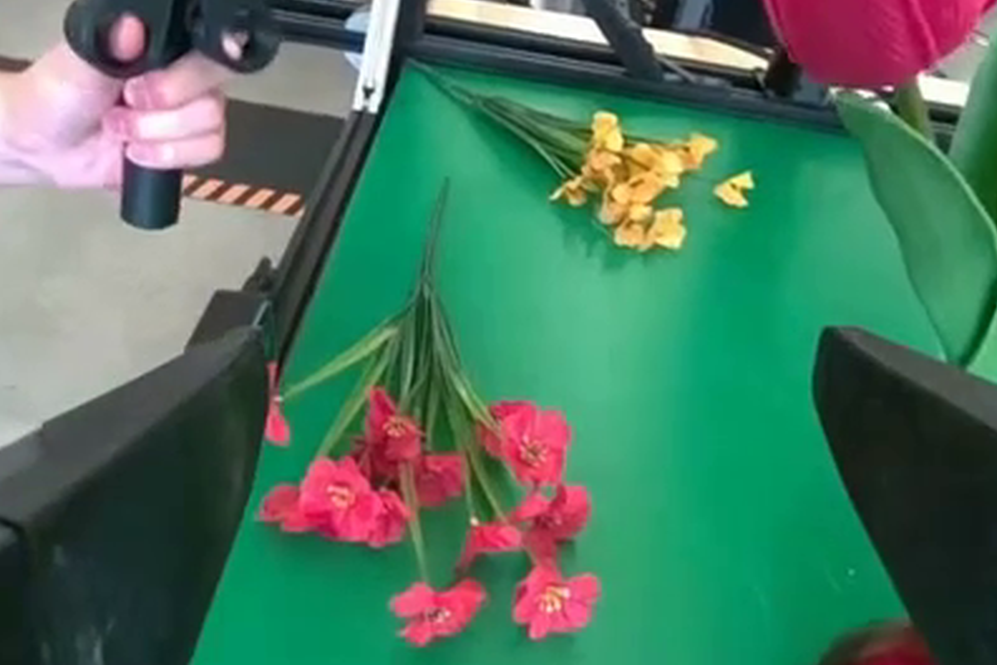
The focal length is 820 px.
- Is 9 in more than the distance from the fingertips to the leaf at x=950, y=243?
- yep
